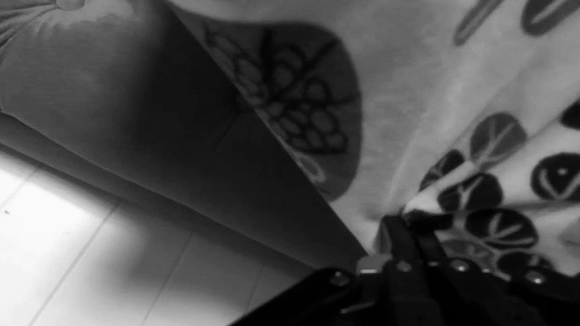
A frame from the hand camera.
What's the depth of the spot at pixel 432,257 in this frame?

5.2 inches

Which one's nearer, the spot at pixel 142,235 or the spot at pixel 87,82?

the spot at pixel 87,82

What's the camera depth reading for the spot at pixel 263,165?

15.7 inches

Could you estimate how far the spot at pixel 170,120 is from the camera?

15.0 inches

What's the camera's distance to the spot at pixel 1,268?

16.9 inches

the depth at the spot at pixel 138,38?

15.1 inches

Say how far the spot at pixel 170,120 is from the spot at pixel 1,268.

8.4 inches

